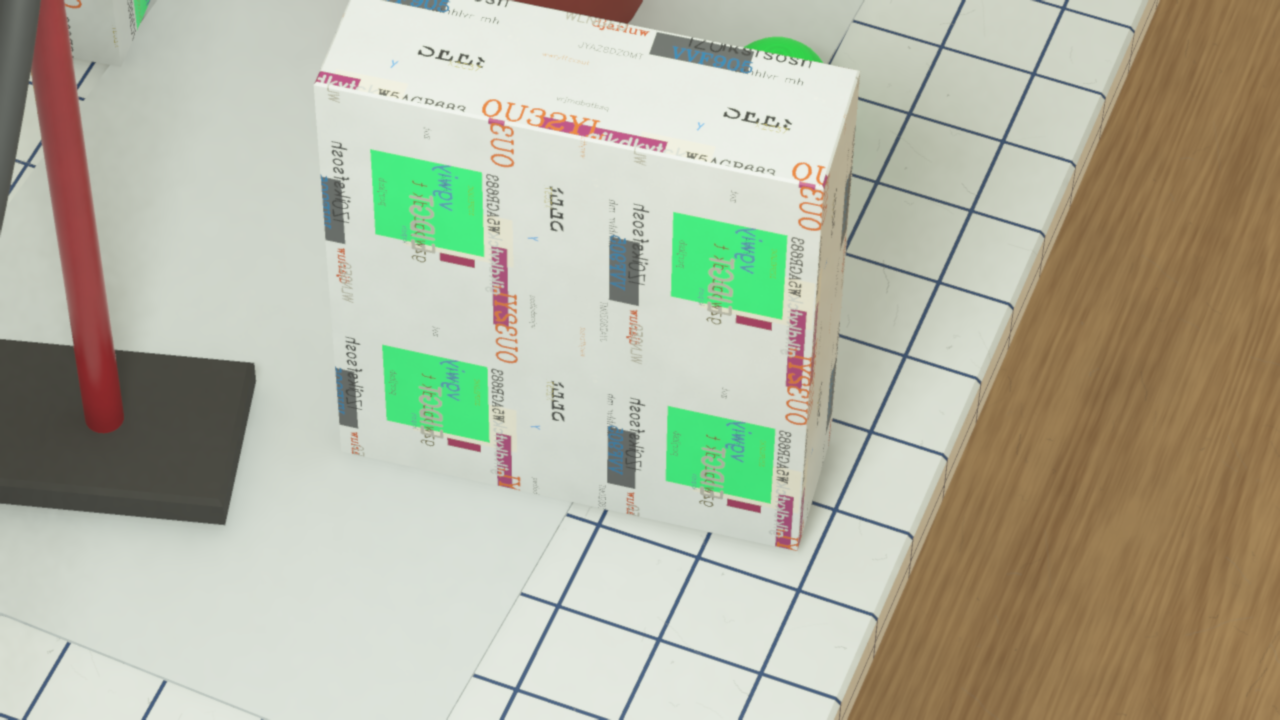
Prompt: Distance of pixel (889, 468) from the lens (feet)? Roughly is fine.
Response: 5 feet

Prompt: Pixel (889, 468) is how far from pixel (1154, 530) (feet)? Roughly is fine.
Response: 3 feet

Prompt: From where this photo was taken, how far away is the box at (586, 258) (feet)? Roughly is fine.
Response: 4 feet

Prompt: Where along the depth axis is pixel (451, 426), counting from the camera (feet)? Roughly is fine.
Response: 5 feet

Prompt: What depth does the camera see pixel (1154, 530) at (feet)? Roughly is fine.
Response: 8 feet

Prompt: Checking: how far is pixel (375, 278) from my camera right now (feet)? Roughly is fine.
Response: 5 feet

